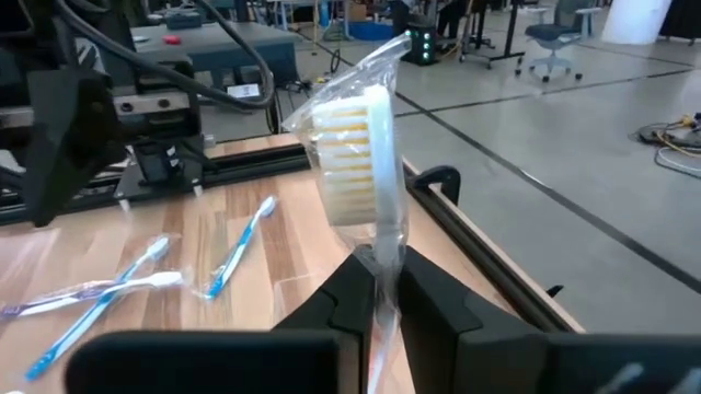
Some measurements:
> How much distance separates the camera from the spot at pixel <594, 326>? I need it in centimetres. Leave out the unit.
135
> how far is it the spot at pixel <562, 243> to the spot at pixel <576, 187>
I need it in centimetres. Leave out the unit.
62
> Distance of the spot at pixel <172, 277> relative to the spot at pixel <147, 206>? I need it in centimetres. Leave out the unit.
21
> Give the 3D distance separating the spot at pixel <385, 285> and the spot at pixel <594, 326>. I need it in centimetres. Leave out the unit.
163
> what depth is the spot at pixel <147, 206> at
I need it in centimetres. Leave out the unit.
54
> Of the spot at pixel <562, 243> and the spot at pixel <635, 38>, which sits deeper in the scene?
spot at pixel <635, 38>
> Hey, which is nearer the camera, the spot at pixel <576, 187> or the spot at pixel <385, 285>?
spot at pixel <385, 285>
